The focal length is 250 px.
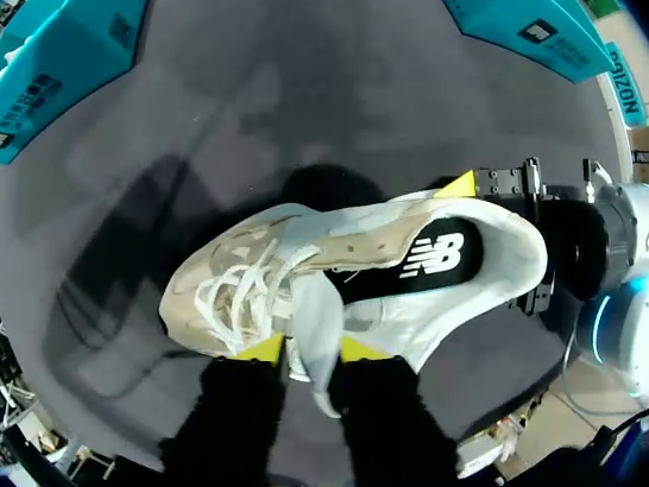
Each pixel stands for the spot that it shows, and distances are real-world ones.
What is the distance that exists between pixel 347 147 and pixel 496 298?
0.17 meters

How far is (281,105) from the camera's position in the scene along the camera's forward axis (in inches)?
7.81

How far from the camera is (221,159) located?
0.653ft

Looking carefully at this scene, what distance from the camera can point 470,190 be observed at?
0.550 ft

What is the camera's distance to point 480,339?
257 millimetres

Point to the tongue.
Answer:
(315, 322)

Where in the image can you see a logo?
(439, 254)

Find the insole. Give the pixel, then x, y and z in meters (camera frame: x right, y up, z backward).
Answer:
(383, 279), at (0.046, -0.028, -0.193)

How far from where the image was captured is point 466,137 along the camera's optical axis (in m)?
0.22

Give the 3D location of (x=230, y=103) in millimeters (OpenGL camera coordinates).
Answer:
(-85, 128, -192)

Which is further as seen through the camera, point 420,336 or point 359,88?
point 359,88

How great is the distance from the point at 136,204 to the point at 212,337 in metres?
0.15

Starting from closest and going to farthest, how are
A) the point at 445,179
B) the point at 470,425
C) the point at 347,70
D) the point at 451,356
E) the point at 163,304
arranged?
1. the point at 163,304
2. the point at 347,70
3. the point at 445,179
4. the point at 451,356
5. the point at 470,425

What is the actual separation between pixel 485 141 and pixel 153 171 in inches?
13.69

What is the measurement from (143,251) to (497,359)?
0.46 meters

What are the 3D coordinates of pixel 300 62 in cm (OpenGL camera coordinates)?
(-2.1, 17.2, -19.3)

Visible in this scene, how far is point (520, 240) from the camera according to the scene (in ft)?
0.40

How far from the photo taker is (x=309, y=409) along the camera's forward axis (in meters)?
0.24

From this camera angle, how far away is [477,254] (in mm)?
187

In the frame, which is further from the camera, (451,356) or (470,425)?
(470,425)
